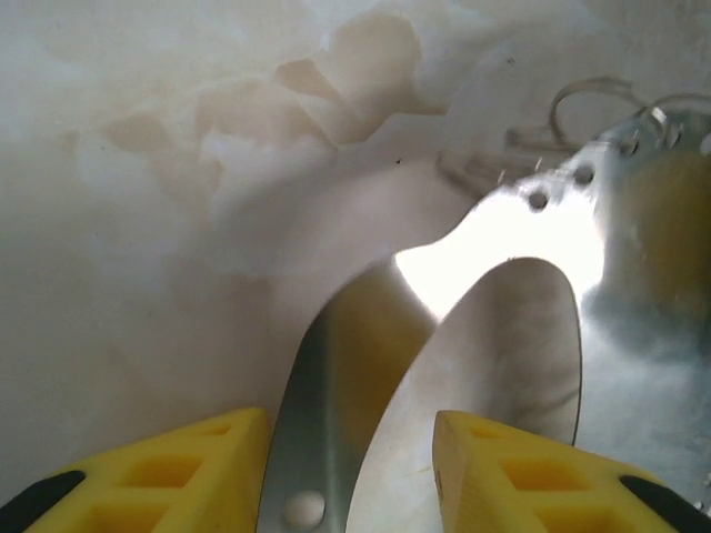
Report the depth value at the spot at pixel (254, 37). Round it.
About 9 cm

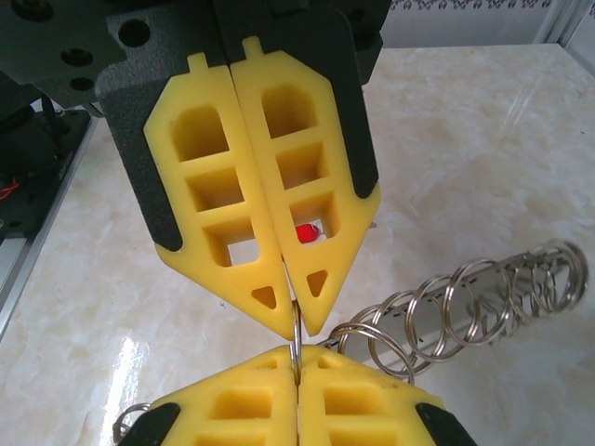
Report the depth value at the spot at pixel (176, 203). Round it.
About 8 cm

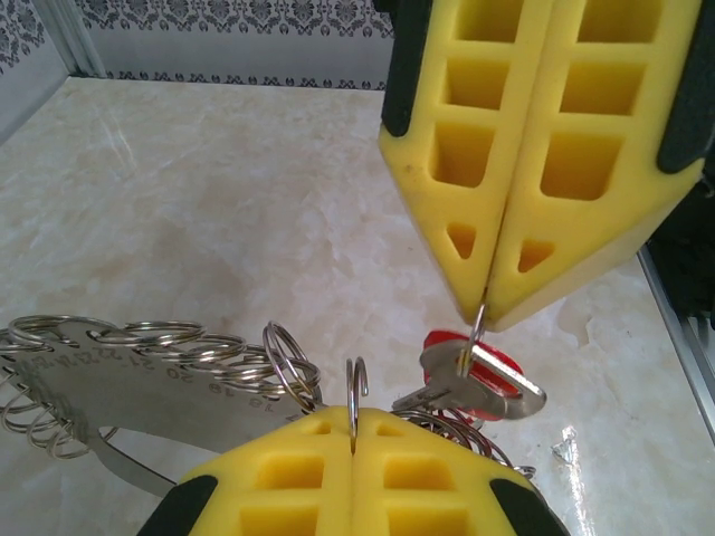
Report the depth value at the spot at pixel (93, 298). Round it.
About 38 cm

